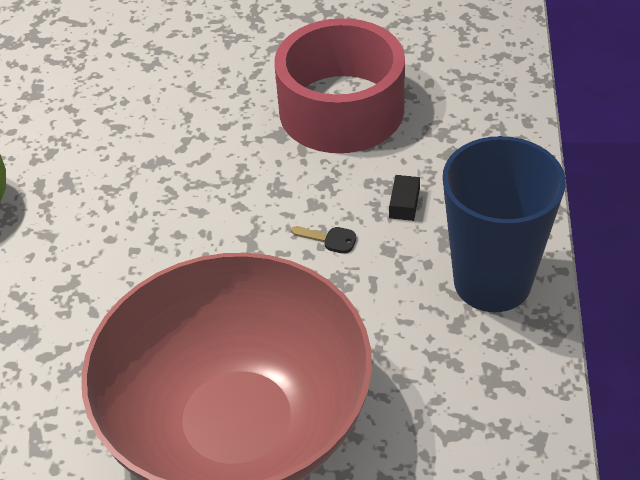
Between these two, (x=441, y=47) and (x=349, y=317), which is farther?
(x=441, y=47)

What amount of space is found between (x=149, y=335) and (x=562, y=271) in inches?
10.37

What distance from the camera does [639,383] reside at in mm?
1651

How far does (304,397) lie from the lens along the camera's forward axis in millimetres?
654

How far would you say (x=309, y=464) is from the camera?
0.566m

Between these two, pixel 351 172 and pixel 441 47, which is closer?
pixel 351 172

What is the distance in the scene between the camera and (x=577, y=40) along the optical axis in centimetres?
218.0

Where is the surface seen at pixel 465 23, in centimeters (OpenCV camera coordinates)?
(11.5, -17.1, 88.7)

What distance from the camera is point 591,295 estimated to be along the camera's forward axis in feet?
5.787

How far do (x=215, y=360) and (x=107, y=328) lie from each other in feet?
0.242

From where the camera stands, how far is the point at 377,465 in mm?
629

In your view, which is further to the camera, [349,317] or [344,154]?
[344,154]

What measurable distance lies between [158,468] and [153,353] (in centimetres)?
7.6

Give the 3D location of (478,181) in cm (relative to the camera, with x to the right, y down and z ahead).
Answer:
(9.6, -3.6, 68.2)

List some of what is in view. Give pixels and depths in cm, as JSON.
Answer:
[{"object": "block", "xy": [404, 197], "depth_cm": 74.6}]

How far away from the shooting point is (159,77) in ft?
2.824

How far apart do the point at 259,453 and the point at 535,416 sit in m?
0.160

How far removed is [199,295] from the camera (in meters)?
0.671
